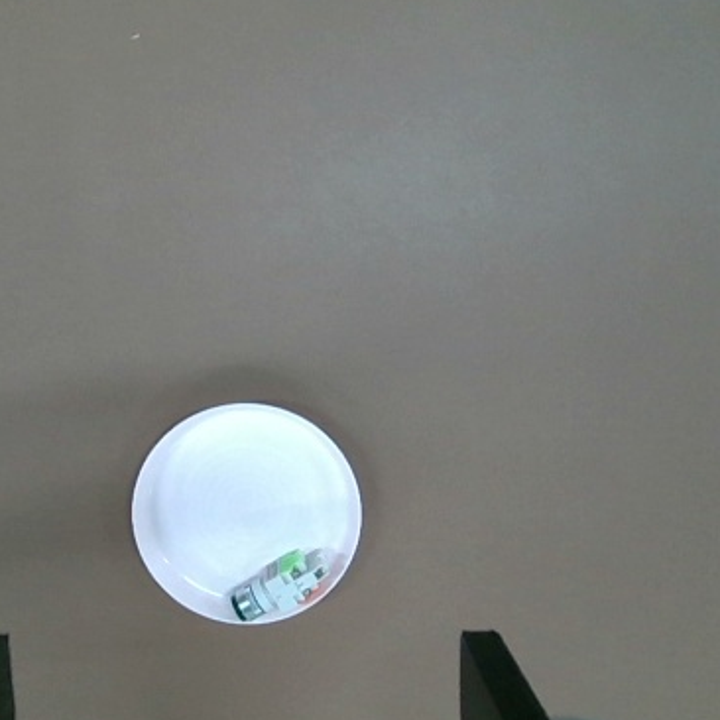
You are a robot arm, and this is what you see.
width of the pink plate located at 235,494: 0.184 m
